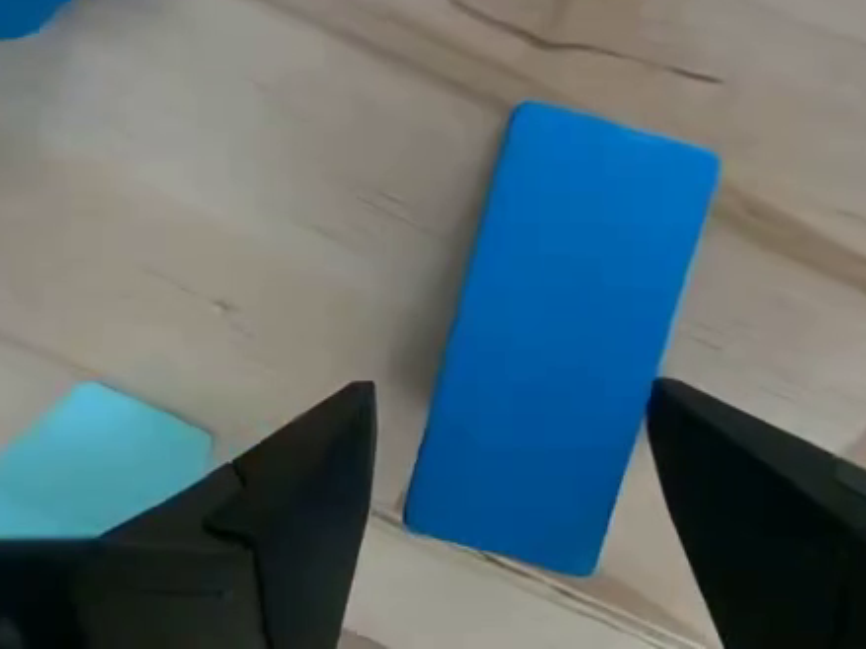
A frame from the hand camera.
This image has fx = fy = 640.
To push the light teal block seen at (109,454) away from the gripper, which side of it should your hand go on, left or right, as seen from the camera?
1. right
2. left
1
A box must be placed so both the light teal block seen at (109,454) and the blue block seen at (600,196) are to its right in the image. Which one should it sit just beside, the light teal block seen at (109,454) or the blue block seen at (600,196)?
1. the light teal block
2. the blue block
1
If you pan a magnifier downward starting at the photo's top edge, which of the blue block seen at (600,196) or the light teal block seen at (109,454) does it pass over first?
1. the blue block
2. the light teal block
1
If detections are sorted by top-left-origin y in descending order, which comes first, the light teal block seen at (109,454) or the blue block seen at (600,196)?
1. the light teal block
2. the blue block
1
